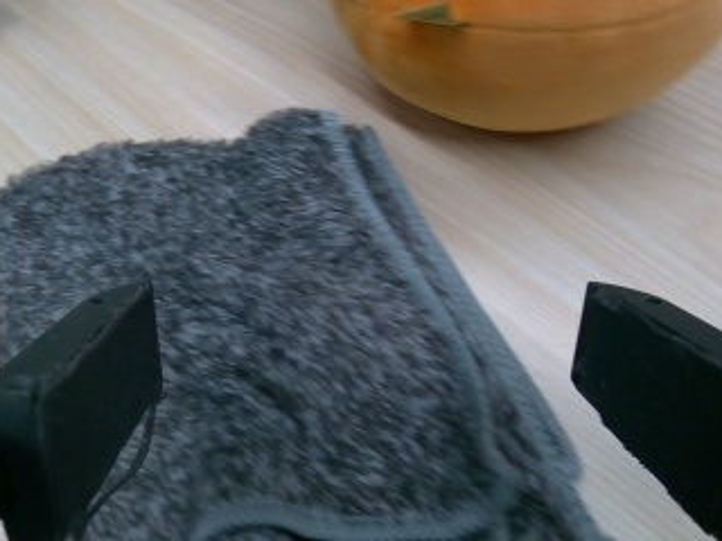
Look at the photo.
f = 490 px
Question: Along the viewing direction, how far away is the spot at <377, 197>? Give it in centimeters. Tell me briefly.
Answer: Depth: 17.5 centimetres.

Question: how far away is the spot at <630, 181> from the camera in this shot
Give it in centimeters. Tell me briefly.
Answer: Roughly 19.1 centimetres.

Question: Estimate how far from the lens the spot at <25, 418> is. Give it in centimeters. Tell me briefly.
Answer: 5.5 centimetres from the camera.

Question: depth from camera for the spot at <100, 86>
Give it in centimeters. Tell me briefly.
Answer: It's 20.5 centimetres away.

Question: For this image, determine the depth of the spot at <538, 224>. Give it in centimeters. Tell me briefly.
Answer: Roughly 17.9 centimetres from the viewpoint.

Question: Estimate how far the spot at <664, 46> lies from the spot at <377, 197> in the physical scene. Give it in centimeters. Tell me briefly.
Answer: Looks like 9.5 centimetres.

